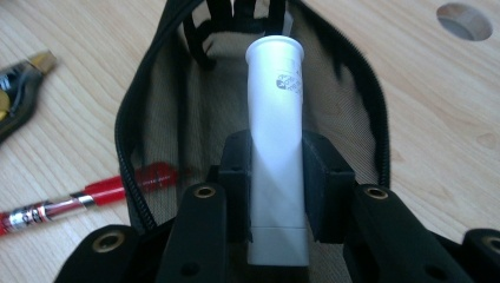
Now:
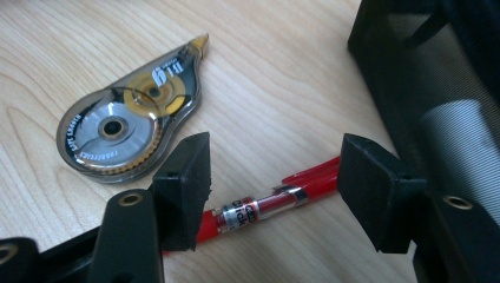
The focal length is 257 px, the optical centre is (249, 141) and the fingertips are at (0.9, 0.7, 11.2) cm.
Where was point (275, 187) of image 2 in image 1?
[72, 194]
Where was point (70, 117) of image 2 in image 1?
out of view
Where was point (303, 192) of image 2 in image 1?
[93, 200]
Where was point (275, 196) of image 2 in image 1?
[64, 203]
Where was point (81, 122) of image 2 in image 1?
out of view
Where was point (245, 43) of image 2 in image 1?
[96, 57]
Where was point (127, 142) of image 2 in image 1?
out of view
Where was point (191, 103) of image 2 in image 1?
[11, 117]
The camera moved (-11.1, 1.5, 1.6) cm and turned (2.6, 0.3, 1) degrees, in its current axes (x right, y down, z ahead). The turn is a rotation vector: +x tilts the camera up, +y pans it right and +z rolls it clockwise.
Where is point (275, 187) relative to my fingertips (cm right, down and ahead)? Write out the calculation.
Match in image 1: (72, 194)
Lens distortion: small
Without the rotation = (72, 194) rotated by (-2.6, -0.3, -1) degrees = (69, 210)
Disparity in x = 69 - 275 = -206 px
Pixels from centre = 69 - 249 = -180 px
Depth = (focal length · move right - pixels from centre · move ahead) / disparity = (257 · (-11.1) - (-180) · 1.6) / (-206) = (-2852.7 - (-288)) / (-206) = -2564.7 / (-206) = 12.4 cm
Right of the camera = (x - centre x) · depth / focal length = (275 - 249) · 12.4 / 257 = 1.3 cm
Down from the camera = (y - centre y) · depth / focal length = (187 - 141) · 12.4 / 257 = 2.2 cm
From the fingertips = (right, down, depth) - fingertips = (1.3, 2.2, 12.4) - (0.9, 0.7, 11.2) = (0.4, 1.5, 1.2) cm
Between the fingers? no
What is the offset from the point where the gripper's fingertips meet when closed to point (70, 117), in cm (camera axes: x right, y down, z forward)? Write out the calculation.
Match in image 1: out of view, so can't triangulate
Depth by eye ≈ 11.9 cm
Right of the camera = (x - centre x) · depth / focal length = (70 - 249) · 11.9 / 257 = -8.3 cm
Down from the camera = (y - centre y) · depth / focal length = (117 - 141) · 11.9 / 257 = -1.1 cm
From the fingertips = (right, down, depth) - fingertips = (-8.3, -1.1, 11.9) - (0.9, 0.7, 11.2) = (-9.2, -1.8, 0.7) cm
Between the fingers? no
